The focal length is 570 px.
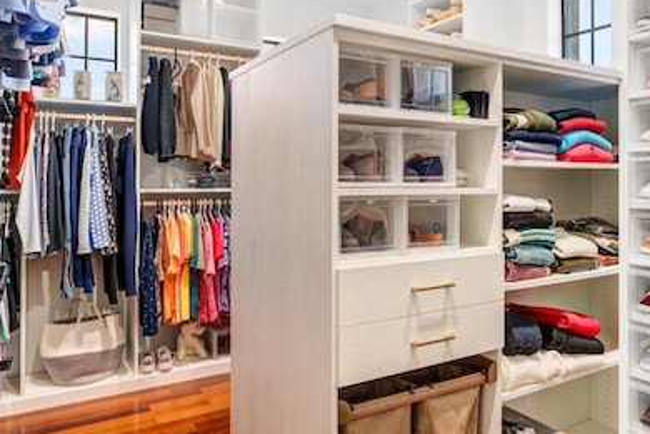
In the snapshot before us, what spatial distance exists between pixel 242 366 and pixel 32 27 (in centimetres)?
140

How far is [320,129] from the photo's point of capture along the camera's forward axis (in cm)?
164

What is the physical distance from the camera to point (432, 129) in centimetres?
188

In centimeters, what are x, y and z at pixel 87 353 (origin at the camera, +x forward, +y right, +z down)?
(363, -138, 78)

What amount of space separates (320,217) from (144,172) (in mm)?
2671

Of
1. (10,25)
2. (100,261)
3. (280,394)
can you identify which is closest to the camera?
(10,25)

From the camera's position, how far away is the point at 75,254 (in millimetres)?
3544

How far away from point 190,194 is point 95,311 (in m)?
0.91

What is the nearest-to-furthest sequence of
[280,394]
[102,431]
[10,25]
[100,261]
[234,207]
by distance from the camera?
[10,25] → [280,394] → [234,207] → [102,431] → [100,261]

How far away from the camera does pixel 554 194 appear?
101 inches

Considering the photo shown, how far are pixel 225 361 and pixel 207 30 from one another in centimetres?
222

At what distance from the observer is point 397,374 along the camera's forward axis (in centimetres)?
186

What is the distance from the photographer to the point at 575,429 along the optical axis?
8.80ft

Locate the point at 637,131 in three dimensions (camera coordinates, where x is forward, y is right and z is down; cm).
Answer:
(219, 128, -35)

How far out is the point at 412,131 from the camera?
1802mm

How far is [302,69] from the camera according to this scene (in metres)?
1.74

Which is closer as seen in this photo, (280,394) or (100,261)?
(280,394)

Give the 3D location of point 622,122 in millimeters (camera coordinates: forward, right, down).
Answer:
(2212, 1232, -387)

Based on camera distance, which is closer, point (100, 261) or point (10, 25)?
point (10, 25)

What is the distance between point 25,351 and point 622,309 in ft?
11.1

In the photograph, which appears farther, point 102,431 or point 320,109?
point 102,431

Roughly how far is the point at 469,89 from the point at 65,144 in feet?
8.01

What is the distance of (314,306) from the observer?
1.73 meters
